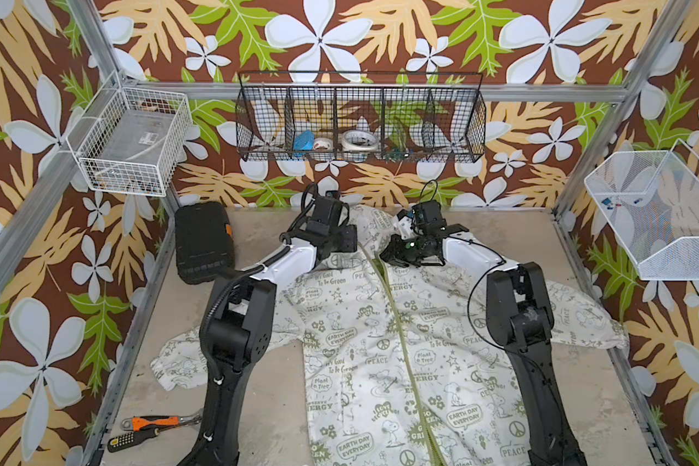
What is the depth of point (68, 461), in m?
0.79
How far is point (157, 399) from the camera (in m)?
0.87
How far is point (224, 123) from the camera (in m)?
1.04
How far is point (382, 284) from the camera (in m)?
1.03
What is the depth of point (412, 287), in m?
1.04
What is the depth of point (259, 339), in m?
0.59
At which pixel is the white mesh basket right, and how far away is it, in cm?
(654, 200), 89.2 cm
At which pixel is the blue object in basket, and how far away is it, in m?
(304, 141), 0.952 m
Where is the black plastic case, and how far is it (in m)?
(203, 231), 1.106 m
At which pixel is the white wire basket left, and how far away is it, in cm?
(130, 138), 87.3 cm
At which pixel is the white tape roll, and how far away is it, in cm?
(353, 140), 100.3 cm
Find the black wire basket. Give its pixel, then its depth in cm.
(367, 117), 100.3 cm
